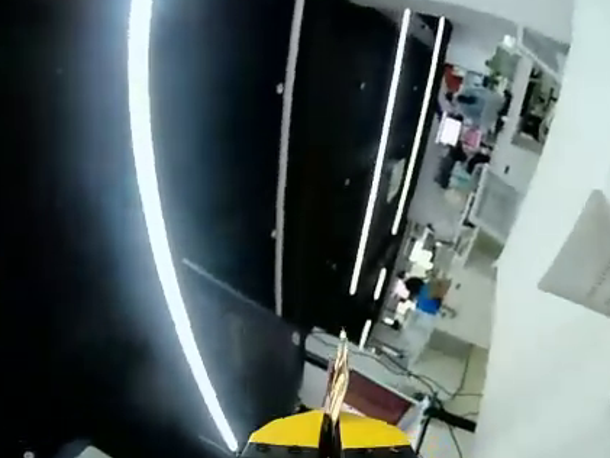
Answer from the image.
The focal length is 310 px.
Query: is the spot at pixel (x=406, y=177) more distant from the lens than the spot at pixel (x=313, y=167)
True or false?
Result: true
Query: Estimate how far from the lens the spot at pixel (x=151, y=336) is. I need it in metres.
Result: 2.30 m
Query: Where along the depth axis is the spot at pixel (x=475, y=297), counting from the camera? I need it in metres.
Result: 2.41 m
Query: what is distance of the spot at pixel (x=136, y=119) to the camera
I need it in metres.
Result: 1.40 m
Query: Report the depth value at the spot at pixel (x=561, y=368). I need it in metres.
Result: 0.29 m
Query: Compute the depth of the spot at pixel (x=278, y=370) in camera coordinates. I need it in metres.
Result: 0.68 m
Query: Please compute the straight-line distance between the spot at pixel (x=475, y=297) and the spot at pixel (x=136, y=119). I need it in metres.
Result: 2.91 m
